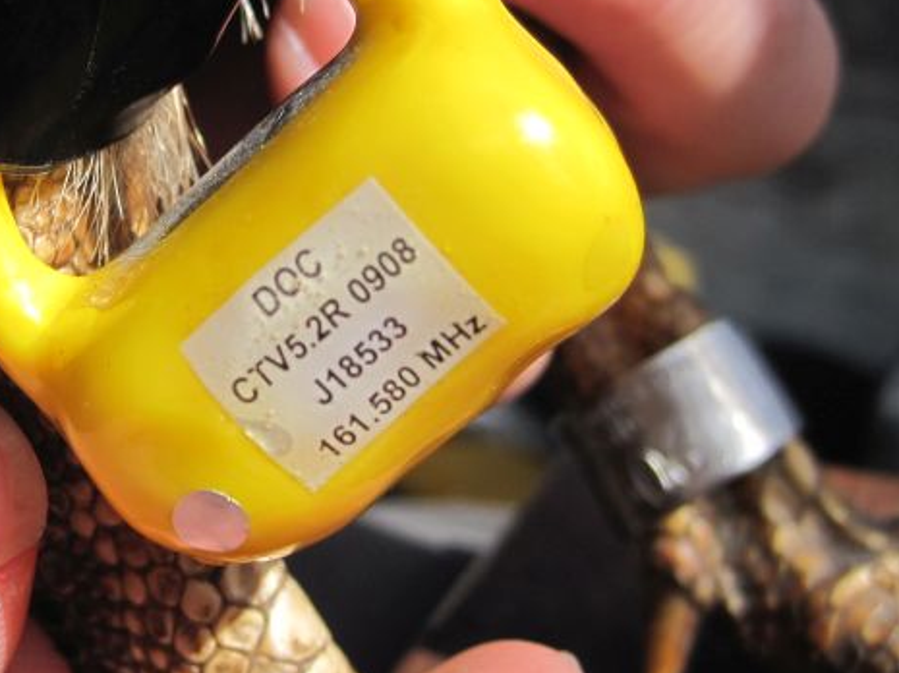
Question: Please work out how wide the white sticker is. Report lengths in centimetres. Just the number.
Answer: 1.6

Question: What's the length of the vector from the yellow transmitter at (312, 238) to the white sticker at (339, 337)? Report lengths in centimetres. Just the number.
Answer: 0.6

Question: What's the distance from my viewpoint to the white sticker? Report lengths in centimetres. Just the number.
Answer: 14.1

